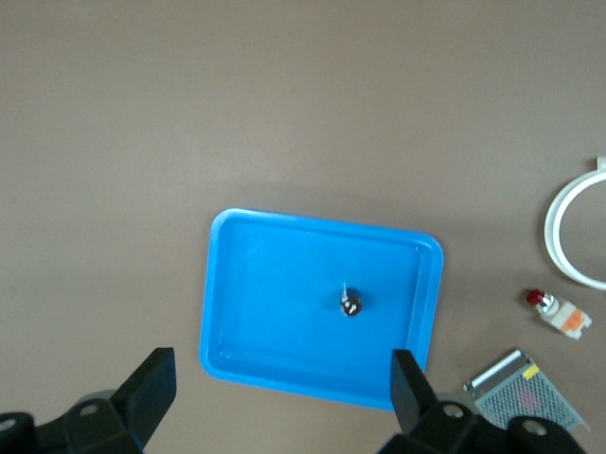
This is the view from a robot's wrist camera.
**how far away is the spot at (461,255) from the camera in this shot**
21.0 in

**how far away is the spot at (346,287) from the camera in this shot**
21.8 in

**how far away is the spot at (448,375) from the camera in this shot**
21.7 in

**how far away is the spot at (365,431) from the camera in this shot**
22.5 in

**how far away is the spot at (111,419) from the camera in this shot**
3.9 in

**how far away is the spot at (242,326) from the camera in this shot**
22.7 in

